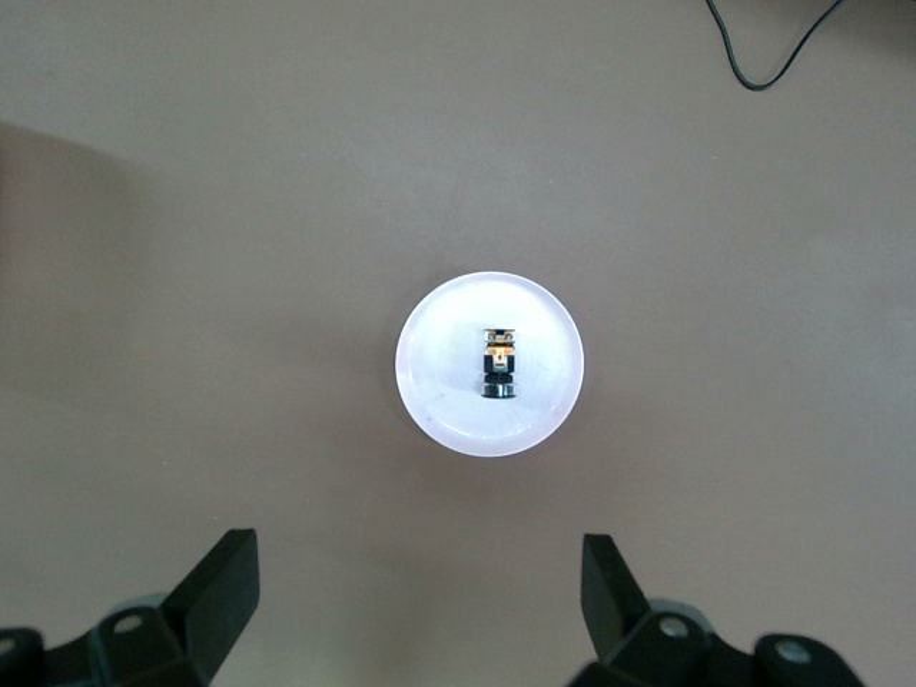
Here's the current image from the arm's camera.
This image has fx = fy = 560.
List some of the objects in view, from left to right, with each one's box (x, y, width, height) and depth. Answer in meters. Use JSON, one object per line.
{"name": "white round plate", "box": [395, 272, 189, 185], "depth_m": 0.561}
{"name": "small black orange motor", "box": [482, 329, 33, 69], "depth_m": 0.524}

